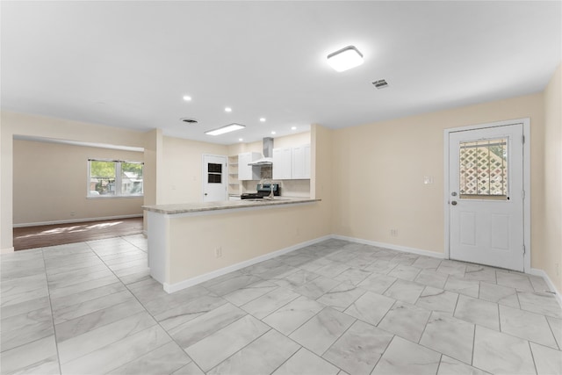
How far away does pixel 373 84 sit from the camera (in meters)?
2.99

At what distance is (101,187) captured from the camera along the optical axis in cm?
823

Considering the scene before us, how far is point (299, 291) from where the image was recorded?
2.70m

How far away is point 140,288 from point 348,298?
2.48 m

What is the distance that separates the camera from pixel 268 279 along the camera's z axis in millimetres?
3047

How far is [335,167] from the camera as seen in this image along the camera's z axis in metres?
5.36

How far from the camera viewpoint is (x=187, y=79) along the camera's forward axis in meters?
2.87

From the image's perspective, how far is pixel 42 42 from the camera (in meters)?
2.11

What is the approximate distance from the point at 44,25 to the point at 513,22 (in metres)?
3.80

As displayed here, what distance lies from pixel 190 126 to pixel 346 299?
4594 millimetres

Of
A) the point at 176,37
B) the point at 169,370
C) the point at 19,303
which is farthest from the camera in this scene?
the point at 19,303

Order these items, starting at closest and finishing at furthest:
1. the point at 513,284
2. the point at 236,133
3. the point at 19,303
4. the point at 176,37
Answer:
the point at 176,37 → the point at 19,303 → the point at 513,284 → the point at 236,133

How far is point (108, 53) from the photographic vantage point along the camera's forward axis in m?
2.29

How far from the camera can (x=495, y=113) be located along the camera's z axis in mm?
3504

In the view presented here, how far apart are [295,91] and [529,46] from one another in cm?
239

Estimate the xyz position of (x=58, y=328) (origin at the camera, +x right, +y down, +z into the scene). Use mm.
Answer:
(-1959, 1236, 2016)

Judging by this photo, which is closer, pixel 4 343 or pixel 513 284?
pixel 4 343

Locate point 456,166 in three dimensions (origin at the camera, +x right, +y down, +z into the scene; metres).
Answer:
(2.93, -0.35, 3.83)

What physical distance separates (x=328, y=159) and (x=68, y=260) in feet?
17.2

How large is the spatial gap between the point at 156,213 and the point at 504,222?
499 centimetres

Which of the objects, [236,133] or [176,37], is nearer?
[176,37]

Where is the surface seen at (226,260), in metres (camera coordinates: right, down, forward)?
(-0.78, 1.05, 3.31)

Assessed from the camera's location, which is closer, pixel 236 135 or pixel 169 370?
pixel 169 370
